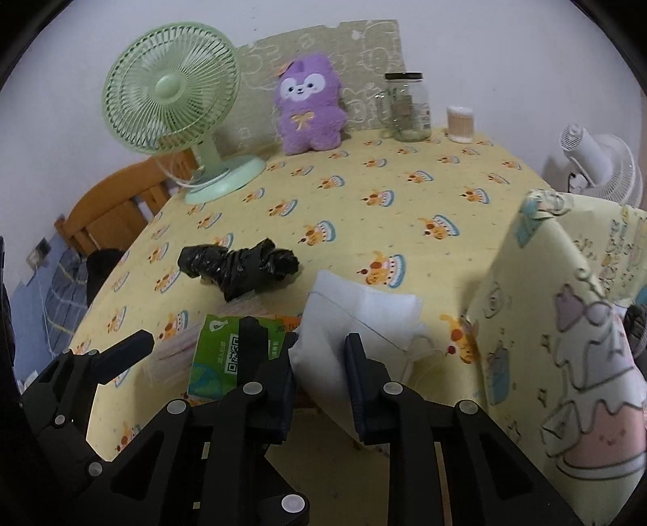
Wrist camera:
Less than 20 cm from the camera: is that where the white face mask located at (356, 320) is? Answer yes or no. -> yes
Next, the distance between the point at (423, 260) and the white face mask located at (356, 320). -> They're about 9.4 cm apart.
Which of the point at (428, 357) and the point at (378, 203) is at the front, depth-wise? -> The point at (428, 357) is the nearer one.
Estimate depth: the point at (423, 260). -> The depth is 19.1 cm.
